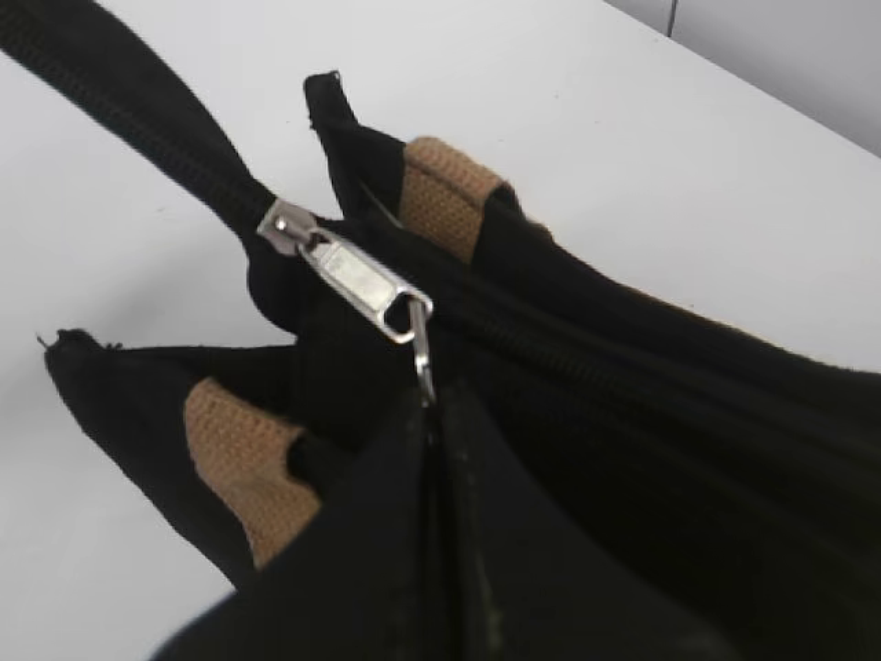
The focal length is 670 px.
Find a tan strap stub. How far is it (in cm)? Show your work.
Location: (445, 192)
Endpoints: (404, 173), (482, 218)
Apparent size = sqrt((482 - 404)**2 + (218 - 173)**2) = 90 px
Real size ~ 2.6 cm
Depth = focal length * real size / apparent size = 670 * 2.6 / 90 = 19.4 cm
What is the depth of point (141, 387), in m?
0.16
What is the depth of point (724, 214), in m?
0.35
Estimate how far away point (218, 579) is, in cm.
29.8
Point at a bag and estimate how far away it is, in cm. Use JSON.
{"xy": [503, 455], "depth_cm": 9.4}
